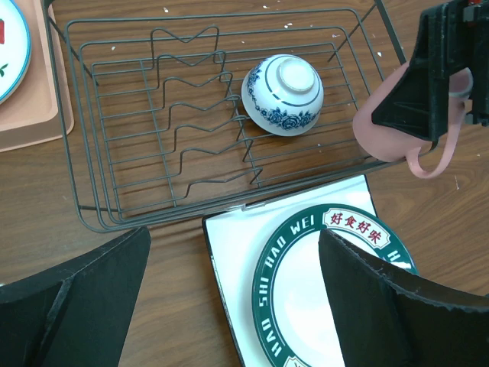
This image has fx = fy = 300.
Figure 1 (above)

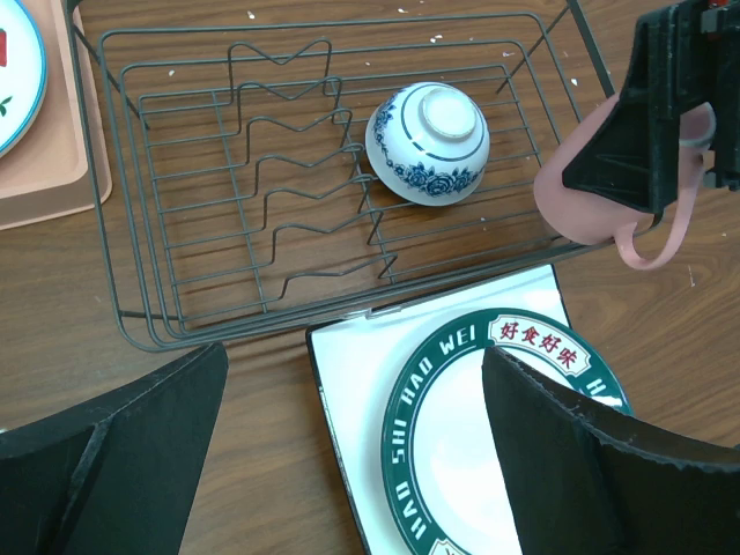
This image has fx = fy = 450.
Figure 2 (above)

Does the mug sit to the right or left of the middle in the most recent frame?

right

